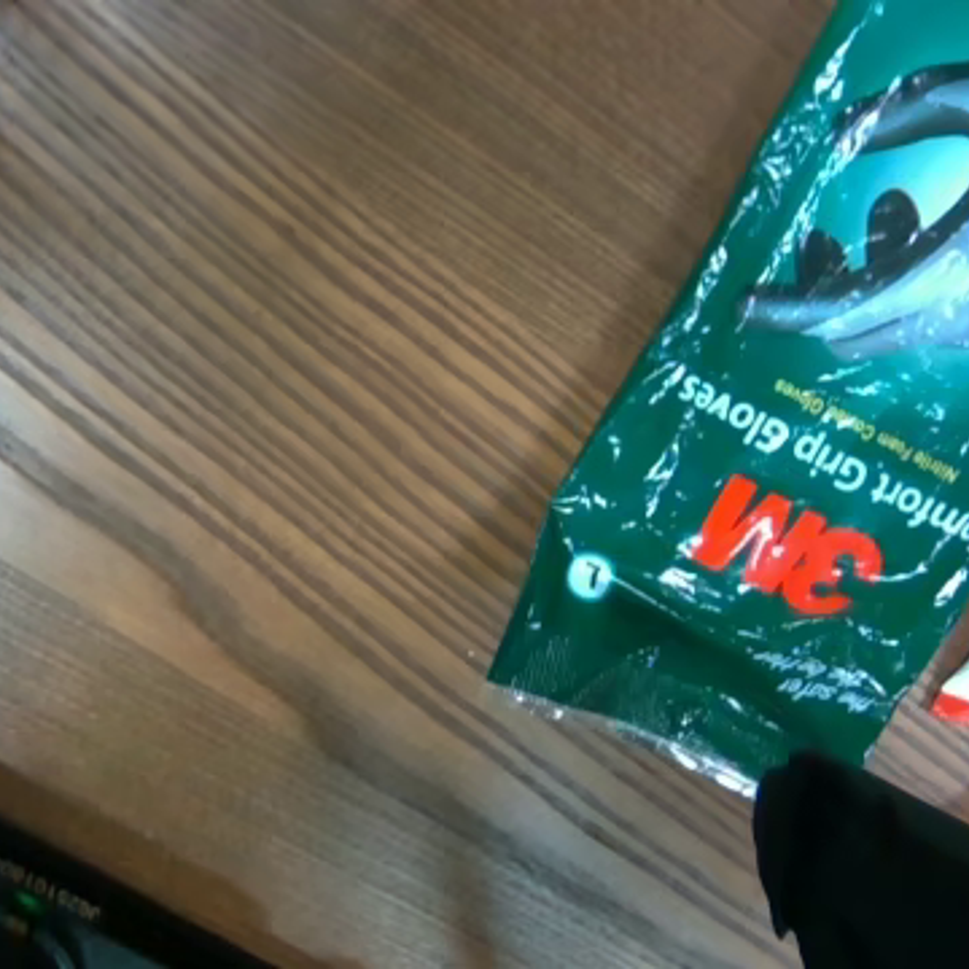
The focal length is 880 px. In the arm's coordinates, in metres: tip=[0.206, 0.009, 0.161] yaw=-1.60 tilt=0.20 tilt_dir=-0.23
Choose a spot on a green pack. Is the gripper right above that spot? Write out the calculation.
Green pack: at (964, 230)
Spot straight below the gripper: (334, 447)
Offset right in the picture ≈ 0.172 m
Offset up in the picture ≈ 0.066 m
Picture right, in the arm's axes = (cos(yaw), sin(yaw)) = (cos(-1.60), sin(-1.60)) = (-0.029, -1.000)
Picture up, in the arm's axes = (-sin(yaw), cos(yaw)) = (1.000, -0.029)
Move = offset right · picture right + offset up · picture up = 0.172 · (-0.029, -1.000) + 0.066 · (1.000, -0.029) = (0.061, -0.174) m
New position = tip + move = (0.206, 0.009) + (0.061, -0.174) = (0.267, -0.165) m
Distance to move = √(0.061² + (-0.174)²) = 0.184 m
Lined up (within 0.02 m)? 0.184 ≥ 0.02, so no
